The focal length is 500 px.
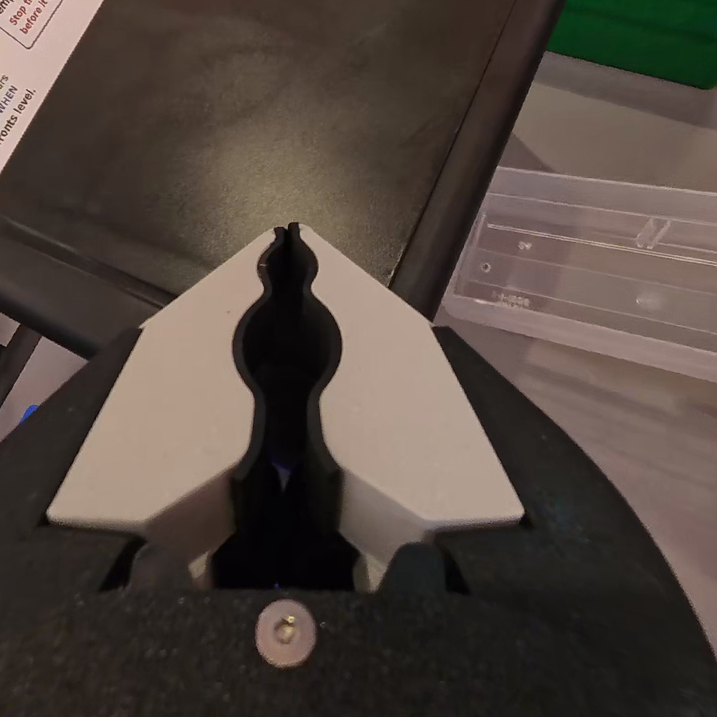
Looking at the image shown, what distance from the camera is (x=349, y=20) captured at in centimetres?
15.5

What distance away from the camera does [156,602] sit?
0.177ft

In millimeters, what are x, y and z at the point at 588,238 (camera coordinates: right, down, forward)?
(83, -47, 192)

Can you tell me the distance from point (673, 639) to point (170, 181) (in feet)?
0.517

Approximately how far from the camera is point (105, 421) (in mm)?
75

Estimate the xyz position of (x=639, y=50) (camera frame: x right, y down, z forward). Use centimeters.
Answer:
(19.4, -22.0, 35.0)

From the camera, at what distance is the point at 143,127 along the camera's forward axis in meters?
0.154

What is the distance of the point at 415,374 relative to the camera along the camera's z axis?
9.0 cm

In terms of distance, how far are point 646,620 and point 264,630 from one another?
42 millimetres

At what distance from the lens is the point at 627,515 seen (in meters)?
0.074

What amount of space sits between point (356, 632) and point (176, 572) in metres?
0.021

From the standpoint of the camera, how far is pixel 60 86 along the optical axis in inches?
6.22

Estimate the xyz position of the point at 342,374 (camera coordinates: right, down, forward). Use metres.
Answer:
(-0.004, 0.002, 0.088)

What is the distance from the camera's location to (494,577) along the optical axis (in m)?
0.065

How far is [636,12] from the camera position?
0.317 meters
